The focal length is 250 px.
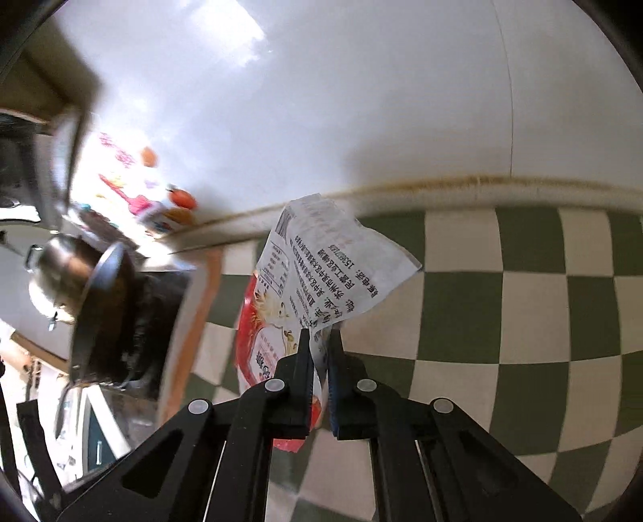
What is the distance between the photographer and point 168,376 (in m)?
0.309

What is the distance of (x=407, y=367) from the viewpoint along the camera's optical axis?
0.639ft

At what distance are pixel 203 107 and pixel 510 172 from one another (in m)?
0.305

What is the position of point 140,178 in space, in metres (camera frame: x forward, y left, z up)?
(0.306, 0.291, 0.148)

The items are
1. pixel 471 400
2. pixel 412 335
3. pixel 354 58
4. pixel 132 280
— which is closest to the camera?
pixel 354 58

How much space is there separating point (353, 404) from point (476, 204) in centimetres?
23.9

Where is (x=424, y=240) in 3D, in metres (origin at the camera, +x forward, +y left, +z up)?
(0.239, -0.105, 0.030)

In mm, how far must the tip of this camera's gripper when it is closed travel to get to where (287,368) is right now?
43

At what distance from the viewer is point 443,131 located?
168mm

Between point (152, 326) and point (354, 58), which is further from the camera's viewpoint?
point (152, 326)

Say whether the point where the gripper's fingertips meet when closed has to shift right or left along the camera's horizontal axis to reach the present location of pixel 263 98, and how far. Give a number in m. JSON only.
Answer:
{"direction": "left", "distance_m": 0.051}

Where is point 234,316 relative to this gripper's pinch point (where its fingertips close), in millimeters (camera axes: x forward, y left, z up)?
(181, 113, -24)

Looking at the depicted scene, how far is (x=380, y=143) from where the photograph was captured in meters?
0.200

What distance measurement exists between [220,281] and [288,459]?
264 mm

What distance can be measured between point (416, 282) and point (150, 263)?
0.630 metres

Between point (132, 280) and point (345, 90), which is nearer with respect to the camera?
point (345, 90)

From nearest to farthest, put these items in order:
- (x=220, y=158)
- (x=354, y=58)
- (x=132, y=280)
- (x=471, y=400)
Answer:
(x=354, y=58)
(x=471, y=400)
(x=220, y=158)
(x=132, y=280)

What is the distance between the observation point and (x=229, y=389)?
26.3 cm

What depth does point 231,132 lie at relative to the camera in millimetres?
217

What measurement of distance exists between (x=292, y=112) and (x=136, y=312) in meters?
0.356

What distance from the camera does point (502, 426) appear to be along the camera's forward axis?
5.26 inches

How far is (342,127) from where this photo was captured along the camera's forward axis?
0.194 m

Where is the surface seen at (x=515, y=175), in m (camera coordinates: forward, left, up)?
(0.175, -0.188, 0.092)

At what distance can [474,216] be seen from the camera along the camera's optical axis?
224 mm

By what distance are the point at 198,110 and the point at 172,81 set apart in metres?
0.046

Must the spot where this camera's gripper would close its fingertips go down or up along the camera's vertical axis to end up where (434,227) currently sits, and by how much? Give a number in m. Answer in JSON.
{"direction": "up", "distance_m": 0.080}
